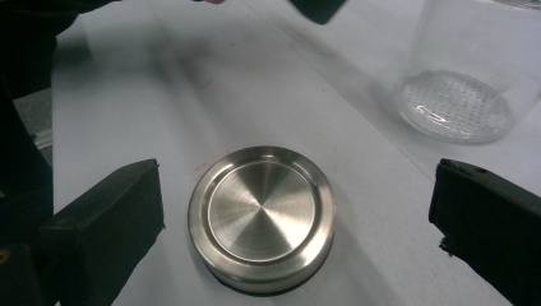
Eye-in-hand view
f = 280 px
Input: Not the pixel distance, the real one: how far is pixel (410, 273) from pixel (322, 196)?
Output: roughly 0.05 meters
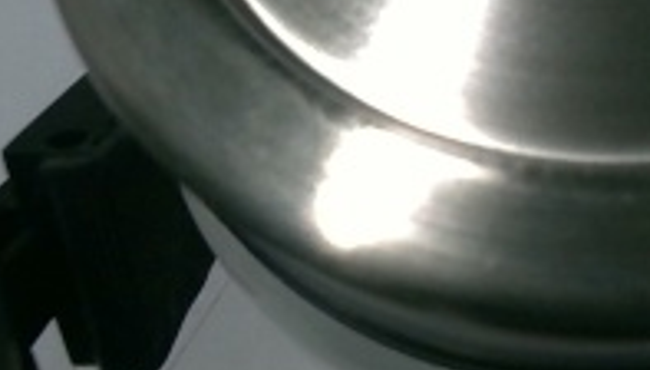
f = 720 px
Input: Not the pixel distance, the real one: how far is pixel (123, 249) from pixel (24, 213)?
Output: roughly 0.01 meters
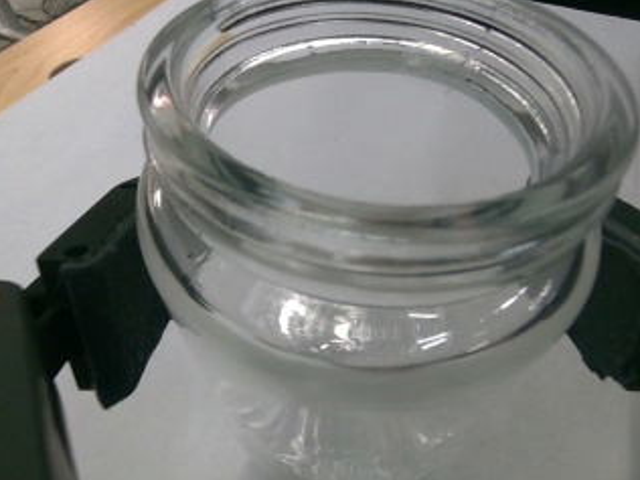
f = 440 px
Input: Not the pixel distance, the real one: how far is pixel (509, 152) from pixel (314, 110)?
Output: roughly 0.13 meters
